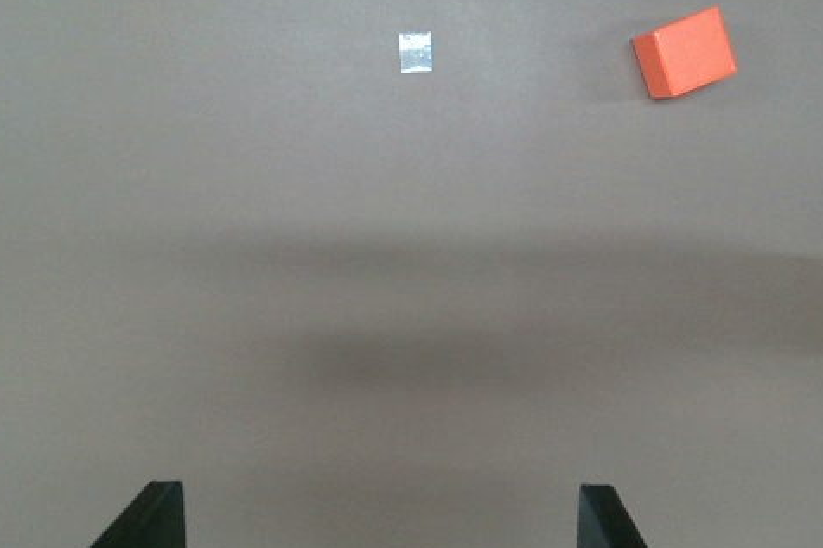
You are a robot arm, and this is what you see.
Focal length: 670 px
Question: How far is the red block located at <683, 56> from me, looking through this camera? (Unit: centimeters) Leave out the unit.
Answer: 47.5

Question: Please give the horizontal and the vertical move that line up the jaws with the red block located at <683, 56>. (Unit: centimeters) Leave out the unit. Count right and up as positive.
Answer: (+19.4, +16.9)

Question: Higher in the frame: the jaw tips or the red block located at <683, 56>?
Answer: the red block located at <683, 56>

